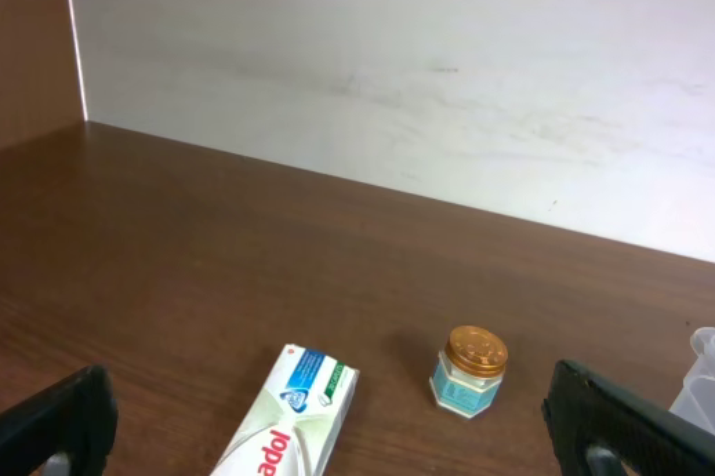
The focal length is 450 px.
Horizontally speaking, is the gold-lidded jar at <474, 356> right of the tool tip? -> Yes.
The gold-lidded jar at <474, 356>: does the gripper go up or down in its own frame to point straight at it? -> Down.
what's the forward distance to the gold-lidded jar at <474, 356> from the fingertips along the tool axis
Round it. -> 15 cm.
